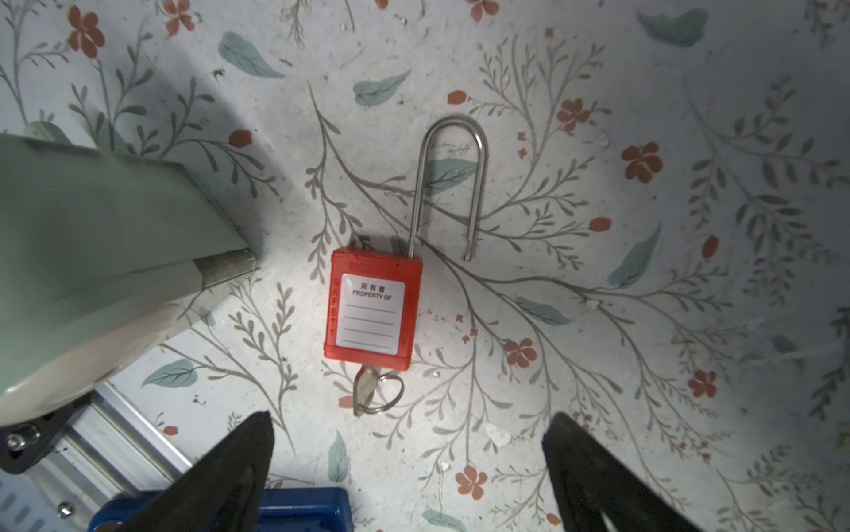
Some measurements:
**Question:** If a gripper meant to grasp the leftmost of the green bottle near (92, 257) or the red padlock near (372, 313) in the image slipped onto the other one, which did it end up grasping?
Options: the red padlock | the green bottle
**Answer:** the red padlock

**Question:** Does a tool sliding straight from the red padlock near (372, 313) to the green bottle near (92, 257) move toward the image's right edge?
Options: yes | no
**Answer:** no

**Question:** To make 'the key near (365, 391) is ___ the camera than the green bottle near (92, 257)' true, which would you put in the blank, closer to or farther from?
Options: farther from | closer to
**Answer:** farther from

**Question:** If the key near (365, 391) gets picked up only if it is not farther from the camera than the green bottle near (92, 257), does the key near (365, 391) get picked up?
Options: no | yes
**Answer:** no

**Question:** Treated as a south-up map, would the green bottle near (92, 257) lie to the south of the key near (365, 391)?
Options: no | yes
**Answer:** yes

